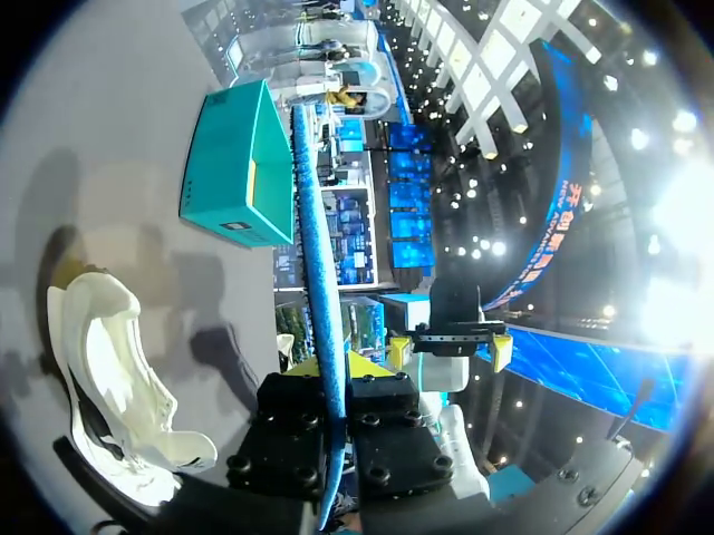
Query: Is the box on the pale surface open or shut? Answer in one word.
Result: Open
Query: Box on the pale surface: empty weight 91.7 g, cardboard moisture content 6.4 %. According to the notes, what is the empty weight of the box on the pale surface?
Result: 91.7 g
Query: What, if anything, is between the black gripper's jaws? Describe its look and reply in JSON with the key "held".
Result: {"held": "long thin blue strip"}
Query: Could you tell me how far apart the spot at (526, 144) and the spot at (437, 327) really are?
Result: 524.2cm
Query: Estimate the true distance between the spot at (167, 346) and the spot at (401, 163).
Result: 742.5cm
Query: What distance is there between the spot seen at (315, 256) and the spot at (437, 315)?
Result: 25.7cm
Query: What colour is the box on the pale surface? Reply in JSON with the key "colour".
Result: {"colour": "teal"}
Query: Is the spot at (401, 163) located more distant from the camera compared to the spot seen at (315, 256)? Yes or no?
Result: yes
